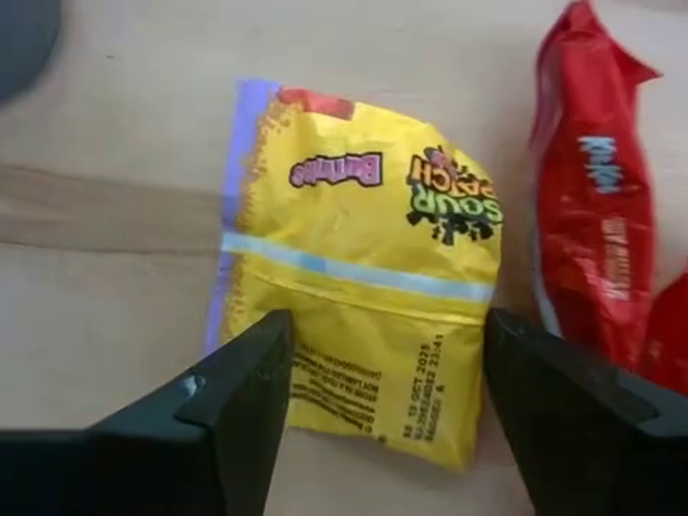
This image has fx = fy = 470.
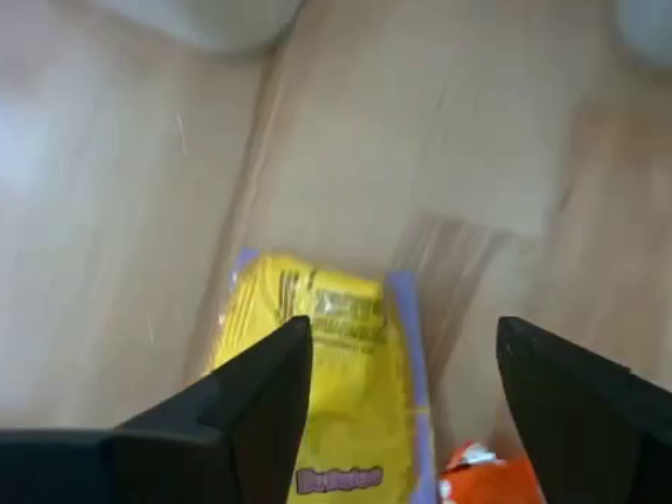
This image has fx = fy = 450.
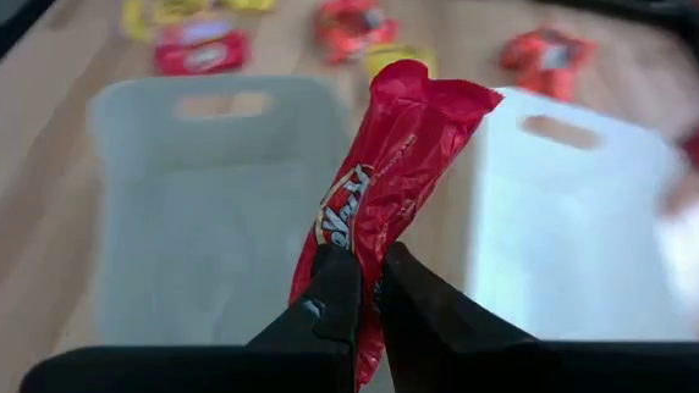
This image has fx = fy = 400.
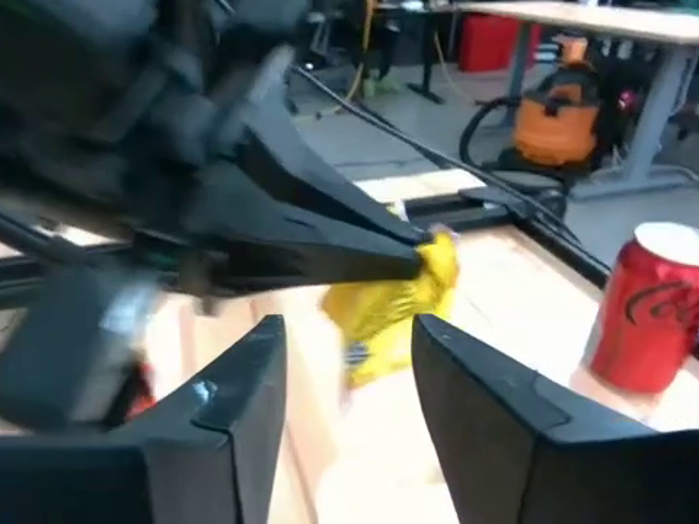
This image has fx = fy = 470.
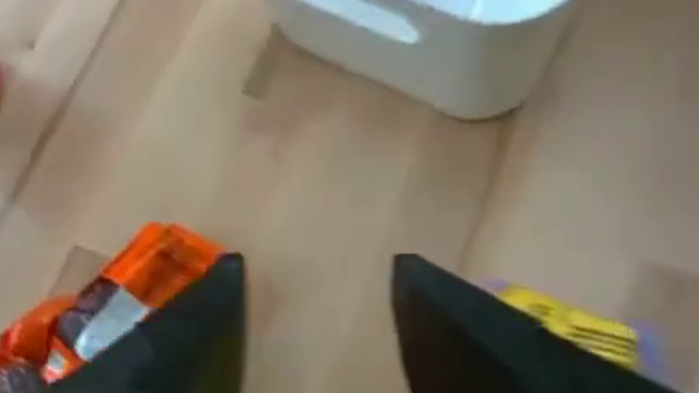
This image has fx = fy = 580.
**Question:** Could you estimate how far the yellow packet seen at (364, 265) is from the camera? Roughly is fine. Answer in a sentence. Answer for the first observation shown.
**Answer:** That's 10 cm.

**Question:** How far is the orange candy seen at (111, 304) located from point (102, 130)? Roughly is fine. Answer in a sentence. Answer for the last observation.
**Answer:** I get 10 cm.

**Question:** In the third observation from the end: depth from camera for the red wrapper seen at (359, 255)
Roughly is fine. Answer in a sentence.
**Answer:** That's 10 cm.

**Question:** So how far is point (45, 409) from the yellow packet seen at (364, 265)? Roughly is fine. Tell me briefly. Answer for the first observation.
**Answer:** Approximately 9 cm.

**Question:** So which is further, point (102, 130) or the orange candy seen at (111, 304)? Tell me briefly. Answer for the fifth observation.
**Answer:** point (102, 130)

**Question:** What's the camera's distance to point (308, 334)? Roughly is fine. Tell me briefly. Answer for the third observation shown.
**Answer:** Estimated at 6 cm.

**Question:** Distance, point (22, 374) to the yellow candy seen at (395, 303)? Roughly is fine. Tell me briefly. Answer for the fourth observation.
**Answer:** 11 cm or so.

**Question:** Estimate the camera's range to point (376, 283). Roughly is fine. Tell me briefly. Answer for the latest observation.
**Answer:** Somewhere near 23 cm.

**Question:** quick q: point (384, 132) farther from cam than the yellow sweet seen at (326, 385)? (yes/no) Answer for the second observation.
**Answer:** yes

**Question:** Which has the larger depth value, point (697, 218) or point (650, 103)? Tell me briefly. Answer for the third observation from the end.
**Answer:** Point (650, 103).

